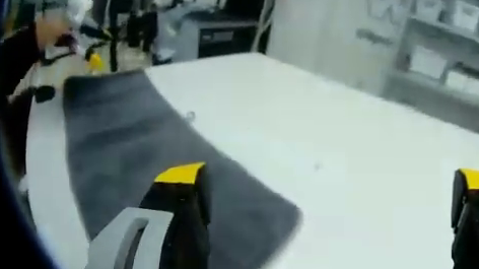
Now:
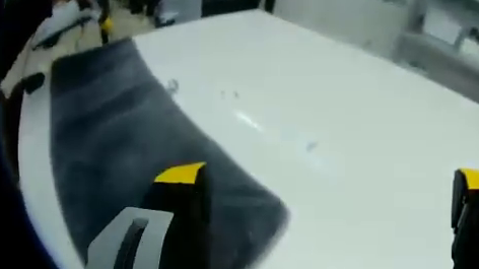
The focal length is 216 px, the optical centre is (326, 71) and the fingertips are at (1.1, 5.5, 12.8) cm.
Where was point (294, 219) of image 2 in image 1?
[308, 219]
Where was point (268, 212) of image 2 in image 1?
[285, 213]
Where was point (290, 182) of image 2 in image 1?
[302, 191]
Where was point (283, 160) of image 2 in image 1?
[294, 175]
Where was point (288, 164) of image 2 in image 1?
[299, 178]
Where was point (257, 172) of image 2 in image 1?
[272, 183]
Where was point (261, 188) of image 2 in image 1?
[276, 195]
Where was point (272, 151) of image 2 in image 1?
[283, 168]
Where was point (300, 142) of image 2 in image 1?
[308, 162]
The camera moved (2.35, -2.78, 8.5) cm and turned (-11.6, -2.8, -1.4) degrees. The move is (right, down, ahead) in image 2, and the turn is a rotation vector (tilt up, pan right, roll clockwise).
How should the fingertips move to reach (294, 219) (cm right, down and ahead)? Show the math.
In image 1: (308, 219)
Lens distortion: noticeable, but triangulation still works here
With the camera's turn undone = (308, 219) rotated by (11.6, 2.8, 1.4) degrees = (317, 161)
Shift in y = 161 - 219 = -58 px
Pixels from centre = 161 - 71 = 90 px
Depth = (focal length * move down - pixels from centre * move ahead) / shift = (216 * (-2.78) - 90 * 8.5) / (-58) = (-600.48 - 765) / (-58) = -1365.48 / (-58) = 23.5 cm
Right of the camera ~ -4.2 cm
Down from the camera ~ 19.6 cm
Offset = (right, down, depth) - fingertips = (-4.2, 19.6, 23.5) - (1.1, 5.5, 12.8) = (-5.3, 14.1, 10.7) cm
Between the fingers? no
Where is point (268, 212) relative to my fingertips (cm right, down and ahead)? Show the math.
In image 1: (285, 213)
Lens distortion: noticeable, but triangulation still works here
With the camera's turn undone = (285, 213) rotated by (11.6, 2.8, 1.4) degrees = (297, 155)
Shift in y = 155 - 212 = -57 px
Pixels from centre = 155 - 71 = 84 px
Depth = (focal length * move down - pixels from centre * move ahead) / shift = (216 * (-2.78) - 84 * 8.5) / (-57) = (-600.48 - 714) / (-57) = -1314.48 / (-57) = 23.1 cm
Right of the camera ~ -7.5 cm
Down from the camera ~ 18.5 cm
Offset = (right, down, depth) - fingertips = (-7.5, 18.5, 23.1) - (1.1, 5.5, 12.8) = (-8.6, 13.0, 10.3) cm
Between the fingers? no
